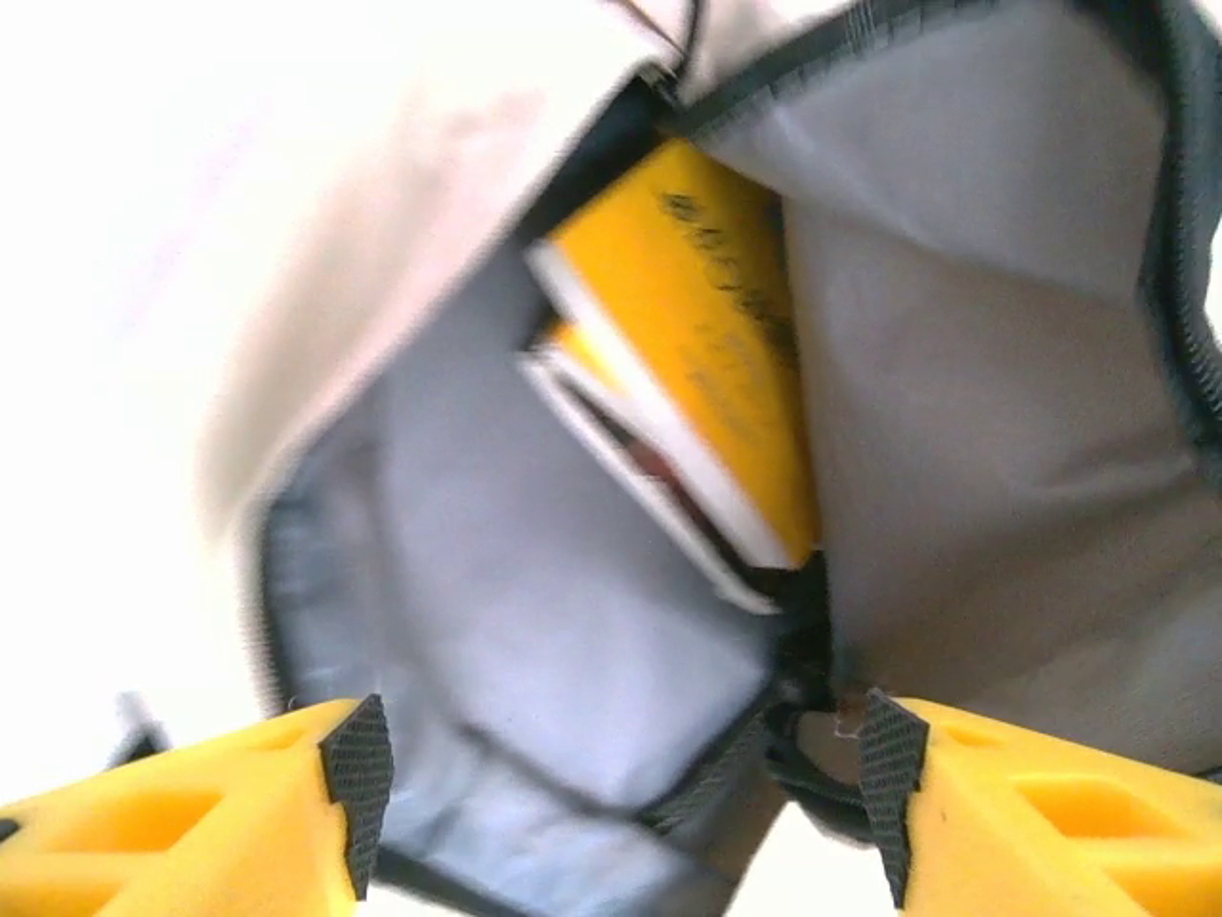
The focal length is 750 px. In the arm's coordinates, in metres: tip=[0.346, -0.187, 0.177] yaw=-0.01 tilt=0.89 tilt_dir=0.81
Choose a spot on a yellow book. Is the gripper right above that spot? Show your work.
Yellow book: pixel (663, 268)
Spot straight below the gripper: (268, 649)
Error right in the image ≈ 0.111 m
Error up in the image ≈ 0.127 m
Image right, in the arm's axes = (cos(yaw), sin(yaw)) = (cos(-0.01), sin(-0.01)) = (1.000, -0.010)
Image up, in the arm's axes = (-sin(yaw), cos(yaw)) = (0.010, 1.000)
Move = error right * image right + error up * image up = 0.111 * (1.000, -0.010) + 0.127 * (0.010, 1.000) = (0.112, 0.126) m
Goal = tip + move = (0.346, -0.187) + (0.112, 0.126) = (0.458, -0.061) m
Distance to move = sqrt(0.112^2 + 0.126^2) = 0.169 m
Lined up (within 0.02 m)? 0.169 >= 0.02, so no
